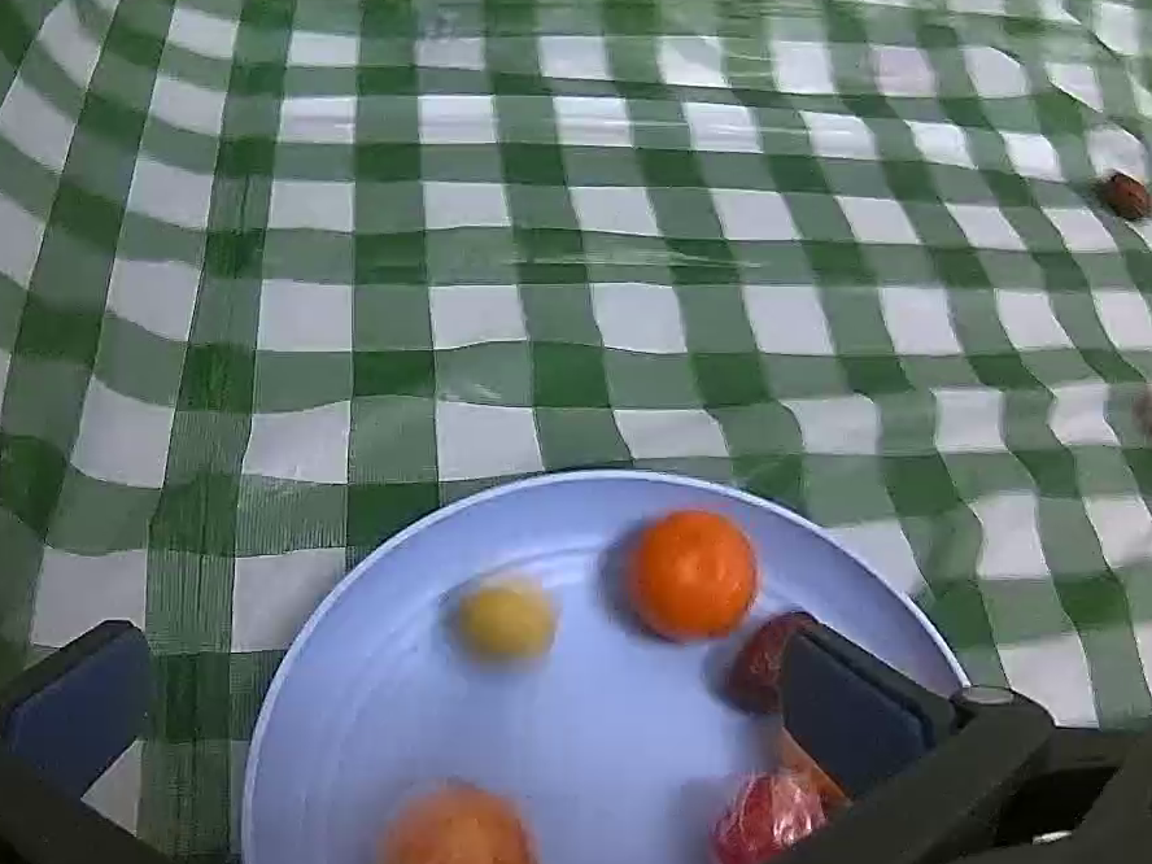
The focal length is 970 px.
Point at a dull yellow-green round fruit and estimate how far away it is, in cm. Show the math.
Position in the image: (504, 618)
Edge pixels: (454, 618), (557, 618)
Size in pixels = 557 − 454 = 103 px
Real size ≈ 2.8 cm
Distance = focal length × real size / size in pixels = 970 × 2.8 / 103 = 26.4 cm
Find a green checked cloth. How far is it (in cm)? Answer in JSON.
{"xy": [331, 31], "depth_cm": 45.3}
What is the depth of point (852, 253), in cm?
38.4
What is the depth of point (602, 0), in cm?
45.7
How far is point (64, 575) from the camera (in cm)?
25.4
